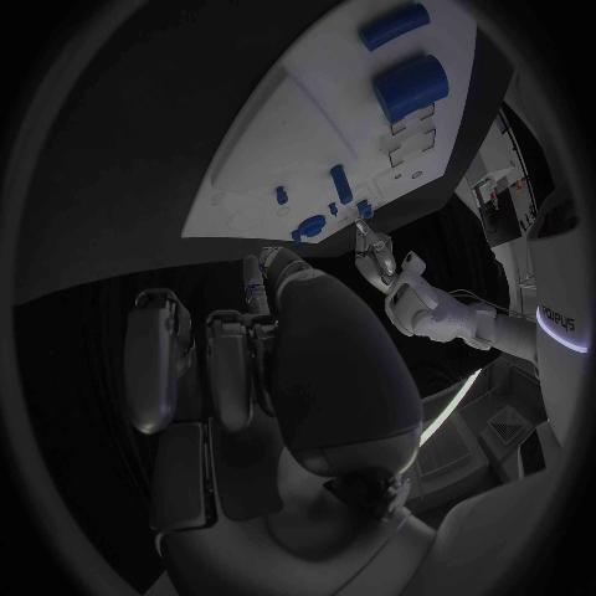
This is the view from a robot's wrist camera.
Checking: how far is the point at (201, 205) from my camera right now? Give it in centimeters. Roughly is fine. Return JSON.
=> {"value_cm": 17}
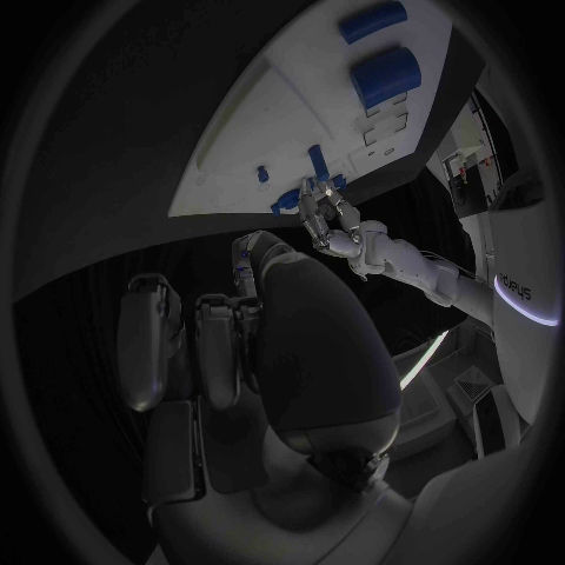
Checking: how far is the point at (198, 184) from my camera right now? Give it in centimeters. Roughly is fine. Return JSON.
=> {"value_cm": 17}
